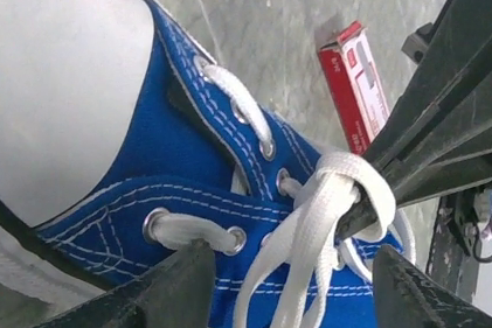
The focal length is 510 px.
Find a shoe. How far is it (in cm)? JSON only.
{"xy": [37, 116], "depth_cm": 10.2}
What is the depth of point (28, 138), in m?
0.102
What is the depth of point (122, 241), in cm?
12.1
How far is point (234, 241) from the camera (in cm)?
14.3
